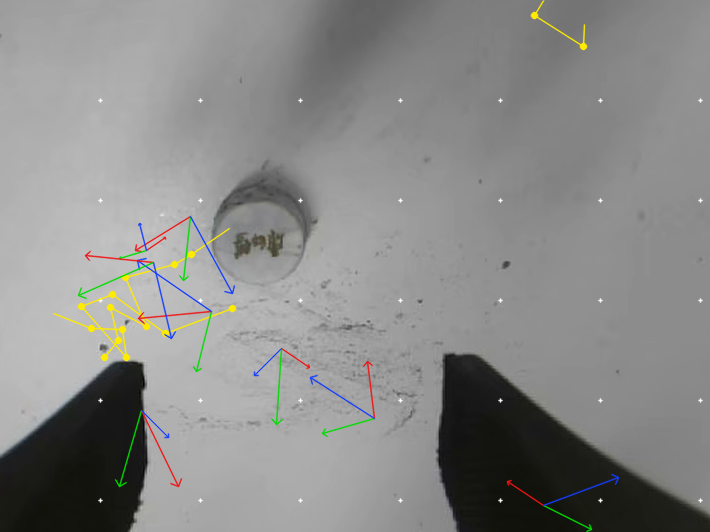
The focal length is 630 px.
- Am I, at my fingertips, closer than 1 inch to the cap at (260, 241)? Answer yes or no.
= No.
